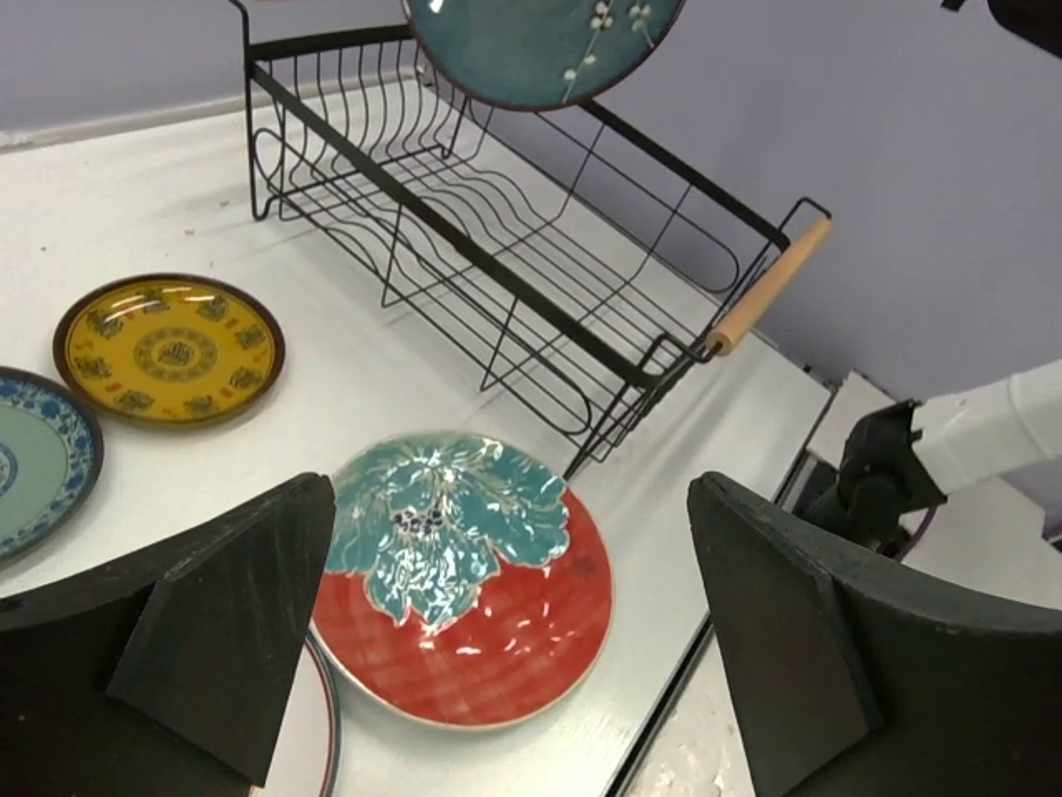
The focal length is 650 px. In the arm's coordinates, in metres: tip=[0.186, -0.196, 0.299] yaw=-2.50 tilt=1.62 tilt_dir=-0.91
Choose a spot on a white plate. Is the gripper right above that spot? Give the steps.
White plate: at (307, 746)
Spot straight below the gripper: (352, 774)
Error right in the picture ~ -0.027 m
Error up in the picture ~ 0.009 m
Picture right, in the arm's axes = (cos(yaw), sin(yaw)) = (cos(-2.50), sin(-2.50)) = (-0.801, -0.598)
Picture up, in the arm's axes = (-sin(yaw), cos(yaw)) = (0.598, -0.801)
Move = error right * picture right + error up * picture up = -0.027 * (-0.801, -0.598) + 0.009 * (0.598, -0.801) = (0.027, 0.009) m
Target = tip + move = (0.186, -0.196) + (0.027, 0.009) = (0.213, -0.187) m
Distance to move = sqrt(0.027**2 + 0.009**2) = 0.028 m
Lined up (within 0.02 m)? 0.028 >= 0.02, so no
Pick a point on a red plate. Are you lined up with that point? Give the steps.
Red plate: at (515, 655)
Spot straight below the gripper: (352, 774)
Error right in the picture ~ 0.088 m
Error up in the picture ~ 0.073 m
Picture right, in the arm's axes = (cos(yaw), sin(yaw)) = (cos(-2.50), sin(-2.50)) = (-0.801, -0.598)
Picture up, in the arm's axes = (-sin(yaw), cos(yaw)) = (0.598, -0.801)
Move = error right * picture right + error up * picture up = 0.088 * (-0.801, -0.598) + 0.073 * (0.598, -0.801) = (-0.027, -0.111) m
Target = tip + move = (0.186, -0.196) + (-0.027, -0.111) = (0.159, -0.307) m
Distance to move = sqrt((-0.027)**2 + (-0.111)**2) = 0.114 m
Lined up (within 0.02 m)? 0.114 >= 0.02, so no
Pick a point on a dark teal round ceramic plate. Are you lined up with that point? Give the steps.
Dark teal round ceramic plate: at (518, 53)
Spot straight below the gripper: (352, 774)
Error right in the picture ~ 0.009 m
Error up in the picture ~ 0.395 m
Picture right, in the arm's axes = (cos(yaw), sin(yaw)) = (cos(-2.50), sin(-2.50)) = (-0.801, -0.598)
Picture up, in the arm's axes = (-sin(yaw), cos(yaw)) = (0.598, -0.801)
Move = error right * picture right + error up * picture up = 0.009 * (-0.801, -0.598) + 0.395 * (0.598, -0.801) = (0.229, -0.322) m
Target = tip + move = (0.186, -0.196) + (0.229, -0.322) = (0.415, -0.518) m
Distance to move = sqrt(0.229**2 + (-0.322)**2) = 0.395 m
Lined up (within 0.02 m)? 0.395 >= 0.02, so no
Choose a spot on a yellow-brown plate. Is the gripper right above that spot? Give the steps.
Yellow-brown plate: at (171, 349)
Spot straight below the gripper: (352, 774)
Error right in the picture ~ -0.185 m
Error up in the picture ~ 0.268 m
Picture right, in the arm's axes = (cos(yaw), sin(yaw)) = (cos(-2.50), sin(-2.50)) = (-0.801, -0.598)
Picture up, in the arm's axes = (-sin(yaw), cos(yaw)) = (0.598, -0.801)
Move = error right * picture right + error up * picture up = -0.185 * (-0.801, -0.598) + 0.268 * (0.598, -0.801) = (0.308, -0.104) m
Target = tip + move = (0.186, -0.196) + (0.308, -0.104) = (0.494, -0.300) m
Distance to move = sqrt(0.308**2 + (-0.104)**2) = 0.325 m
Lined up (within 0.02 m)? 0.325 >= 0.02, so no
